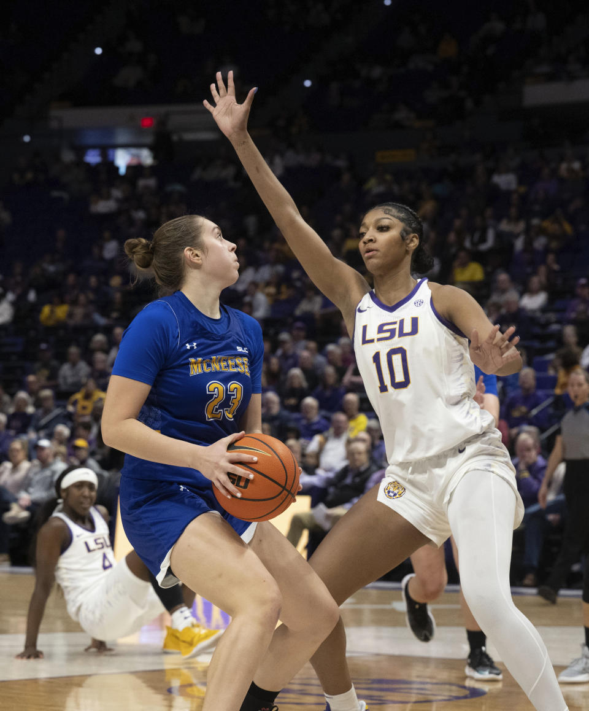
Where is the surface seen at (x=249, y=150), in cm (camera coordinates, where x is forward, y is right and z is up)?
(397, -19, 85)

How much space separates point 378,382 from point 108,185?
18.1 m

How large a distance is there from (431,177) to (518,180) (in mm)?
1727

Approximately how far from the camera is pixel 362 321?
3.93 meters

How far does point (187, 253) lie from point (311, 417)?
843cm

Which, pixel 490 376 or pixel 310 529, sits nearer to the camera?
pixel 490 376

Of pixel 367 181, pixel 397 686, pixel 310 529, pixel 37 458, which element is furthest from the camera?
pixel 367 181

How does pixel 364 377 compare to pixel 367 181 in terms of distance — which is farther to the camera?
pixel 367 181

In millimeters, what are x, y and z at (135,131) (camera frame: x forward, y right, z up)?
(22078, -3665, 5163)

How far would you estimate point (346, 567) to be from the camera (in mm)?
3662

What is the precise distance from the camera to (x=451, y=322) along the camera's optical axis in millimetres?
3744

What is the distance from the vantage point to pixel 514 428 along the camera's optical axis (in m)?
10.3

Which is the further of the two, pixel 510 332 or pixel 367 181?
pixel 367 181

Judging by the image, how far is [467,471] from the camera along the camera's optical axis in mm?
3545

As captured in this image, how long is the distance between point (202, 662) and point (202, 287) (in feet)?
10.9

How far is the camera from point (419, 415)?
12.1 feet

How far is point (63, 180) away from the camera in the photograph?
2119 cm

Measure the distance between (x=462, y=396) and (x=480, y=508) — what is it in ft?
1.61

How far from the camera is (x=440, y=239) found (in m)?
15.6

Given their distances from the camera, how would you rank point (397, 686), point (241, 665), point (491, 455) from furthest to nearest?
point (397, 686), point (491, 455), point (241, 665)

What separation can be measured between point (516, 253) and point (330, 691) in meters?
11.9

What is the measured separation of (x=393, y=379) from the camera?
3730mm

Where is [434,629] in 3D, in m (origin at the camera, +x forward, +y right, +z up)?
(6.11, 0.89, -1.74)
